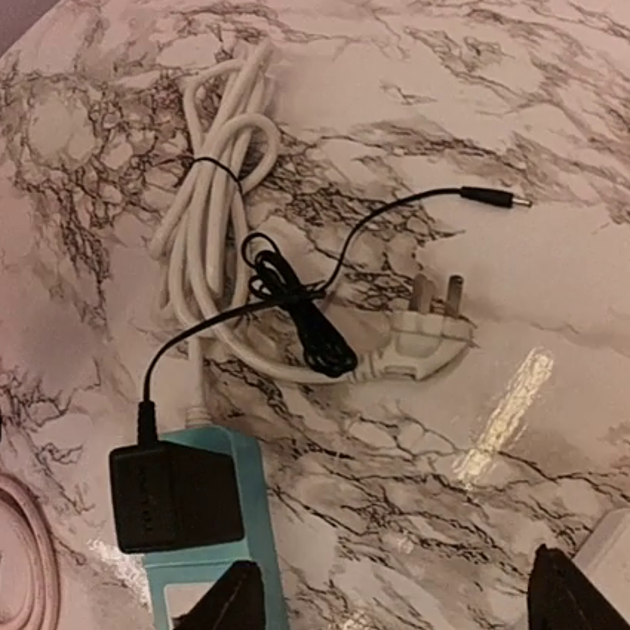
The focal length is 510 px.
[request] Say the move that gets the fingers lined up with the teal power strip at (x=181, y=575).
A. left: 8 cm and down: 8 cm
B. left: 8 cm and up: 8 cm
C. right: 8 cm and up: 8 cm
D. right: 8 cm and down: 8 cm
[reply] A
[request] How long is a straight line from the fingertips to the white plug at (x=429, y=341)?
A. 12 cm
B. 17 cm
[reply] A
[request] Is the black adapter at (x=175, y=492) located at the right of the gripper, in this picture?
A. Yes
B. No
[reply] B
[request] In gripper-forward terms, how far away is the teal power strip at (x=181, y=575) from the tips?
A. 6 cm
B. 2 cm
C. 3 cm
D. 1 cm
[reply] A
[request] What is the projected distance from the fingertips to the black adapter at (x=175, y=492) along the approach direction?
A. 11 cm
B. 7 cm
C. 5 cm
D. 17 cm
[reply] C
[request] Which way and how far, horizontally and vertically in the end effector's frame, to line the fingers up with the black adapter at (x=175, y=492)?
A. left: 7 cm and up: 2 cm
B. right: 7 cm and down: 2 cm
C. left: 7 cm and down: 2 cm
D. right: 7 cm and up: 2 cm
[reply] C
